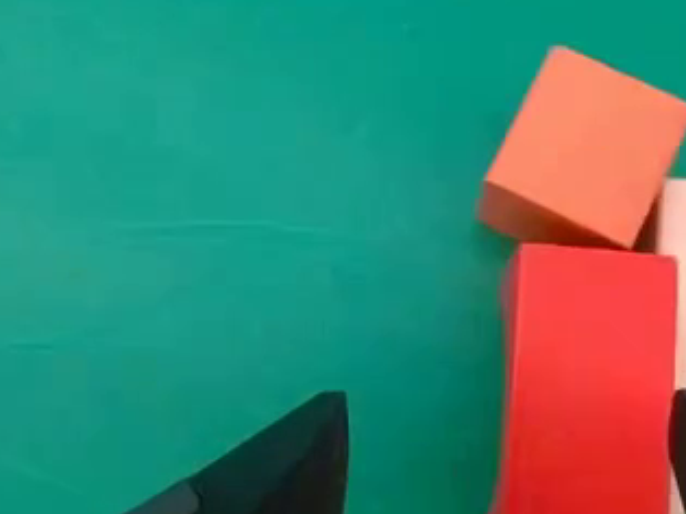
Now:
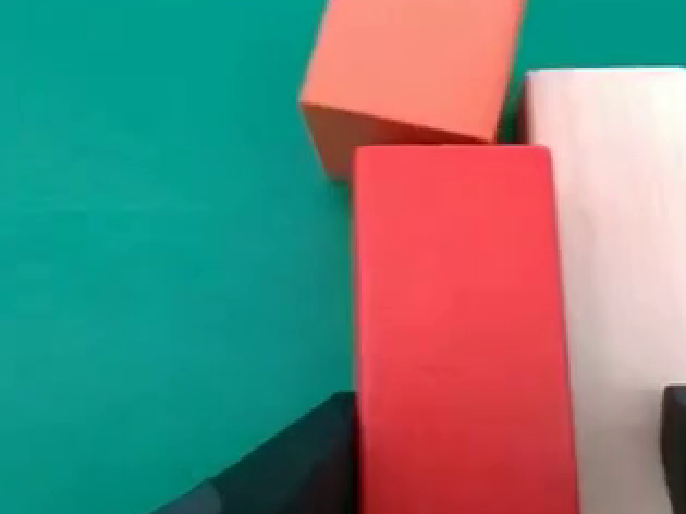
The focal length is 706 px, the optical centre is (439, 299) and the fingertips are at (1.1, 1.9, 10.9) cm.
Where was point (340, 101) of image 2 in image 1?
[517, 187]
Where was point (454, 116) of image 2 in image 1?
[606, 219]
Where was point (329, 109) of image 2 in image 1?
[506, 191]
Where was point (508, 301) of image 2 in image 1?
[629, 385]
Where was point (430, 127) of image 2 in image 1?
[585, 225]
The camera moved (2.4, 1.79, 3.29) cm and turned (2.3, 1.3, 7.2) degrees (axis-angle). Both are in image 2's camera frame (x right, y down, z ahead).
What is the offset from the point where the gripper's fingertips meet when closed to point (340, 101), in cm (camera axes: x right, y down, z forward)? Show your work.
In image 1: (517, 187)
Lens distortion: small
With the camera's turn undone = (517, 187) rotated by (-2.3, -1.3, -7.2) degrees = (488, 208)
Parallax in x = 488 − 340 = 148 px
Pixels from centre = 488 − 439 = 49 px
Depth = (focal length × move right − pixels from centre × move ahead) / parallax = (706 × 2.4 − 49 × 3.29) / 148 = (1694.4 − 161.21) / 148 = 1533.19 / 148 = 10.4 cm
Right of the camera = (x − centre x) × depth / focal length = (340 − 439) × 10.4 / 706 = -1.5 cm
Down from the camera = (y − centre y) × depth / focal length = (101 − 299) × 10.4 / 706 = -2.9 cm
Offset = (right, down, depth) − fingertips = (-1.5, -2.9, 10.4) − (1.1, 1.9, 10.9) = (-2.6, -4.8, -0.5) cm
Between the fingers? no
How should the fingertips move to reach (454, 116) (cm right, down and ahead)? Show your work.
In image 1: (606, 219)
Lens distortion: small
With the camera's turn undone = (606, 219) rotated by (-2.3, -1.3, -7.2) degrees = (579, 229)
Parallax in x = 579 − 454 = 125 px
Pixels from centre = 579 − 439 = 140 px
Depth = (focal length × move right − pixels from centre × move ahead) / parallax = (706 × 2.4 − 140 × 3.29) / 125 = (1694.4 − 460.6) / 125 = 1233.8 / 125 = 9.9 cm
Right of the camera = (x − centre x) × depth / focal length = (454 − 439) × 9.9 / 706 = 0.2 cm
Down from the camera = (y − centre y) × depth / focal length = (116 − 299) × 9.9 / 706 = -2.6 cm
Offset = (right, down, depth) − fingertips = (0.2, -2.6, 9.9) − (1.1, 1.9, 10.9) = (-0.9, -4.5, -1.0) cm
Between the fingers? no
